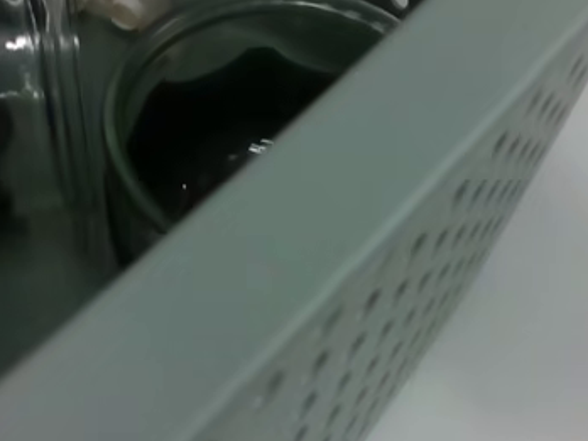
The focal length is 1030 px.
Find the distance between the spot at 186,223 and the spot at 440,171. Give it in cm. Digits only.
1.7
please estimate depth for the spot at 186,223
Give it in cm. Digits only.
6.4
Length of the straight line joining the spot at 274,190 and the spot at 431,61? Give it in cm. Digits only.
1.6
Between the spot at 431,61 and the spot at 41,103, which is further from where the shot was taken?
spot at 41,103
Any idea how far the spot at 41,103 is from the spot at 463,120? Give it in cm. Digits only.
14.1
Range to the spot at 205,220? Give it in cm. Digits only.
6.4
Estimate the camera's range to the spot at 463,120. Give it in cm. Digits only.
7.1
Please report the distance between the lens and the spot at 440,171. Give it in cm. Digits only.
6.9
